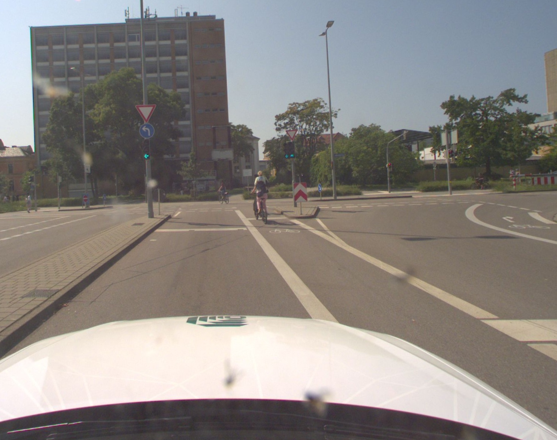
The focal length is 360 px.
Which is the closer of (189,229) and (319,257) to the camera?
(319,257)

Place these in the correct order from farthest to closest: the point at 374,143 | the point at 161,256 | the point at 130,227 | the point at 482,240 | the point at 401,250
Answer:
the point at 374,143, the point at 130,227, the point at 482,240, the point at 401,250, the point at 161,256

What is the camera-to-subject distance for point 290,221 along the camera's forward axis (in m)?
13.8

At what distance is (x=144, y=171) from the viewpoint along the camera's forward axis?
50.8 meters

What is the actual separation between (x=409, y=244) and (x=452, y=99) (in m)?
47.9

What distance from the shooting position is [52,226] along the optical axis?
13.6 meters

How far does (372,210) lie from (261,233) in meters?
7.80

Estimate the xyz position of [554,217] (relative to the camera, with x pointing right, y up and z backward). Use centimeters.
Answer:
(854, 19, -1349)

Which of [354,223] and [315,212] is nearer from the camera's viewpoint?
[354,223]

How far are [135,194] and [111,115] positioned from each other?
13357mm

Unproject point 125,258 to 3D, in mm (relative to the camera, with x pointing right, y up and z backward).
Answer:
(-3086, -777, -7013)

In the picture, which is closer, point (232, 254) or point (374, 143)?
point (232, 254)

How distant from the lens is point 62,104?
45.1 metres

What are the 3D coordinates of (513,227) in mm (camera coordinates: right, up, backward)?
(6390, -123, -11712)

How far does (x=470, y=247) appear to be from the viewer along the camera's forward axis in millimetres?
8753

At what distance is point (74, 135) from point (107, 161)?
6345mm

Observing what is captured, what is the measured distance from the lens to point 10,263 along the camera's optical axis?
256 inches

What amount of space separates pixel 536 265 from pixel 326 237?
13.6ft

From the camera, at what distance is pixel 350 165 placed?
158 ft

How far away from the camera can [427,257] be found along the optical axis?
25.1 ft

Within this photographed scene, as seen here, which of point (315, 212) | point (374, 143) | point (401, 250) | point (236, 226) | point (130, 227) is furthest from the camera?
point (374, 143)

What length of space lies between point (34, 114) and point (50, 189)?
21.8m

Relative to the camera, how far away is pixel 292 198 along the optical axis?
14909 millimetres
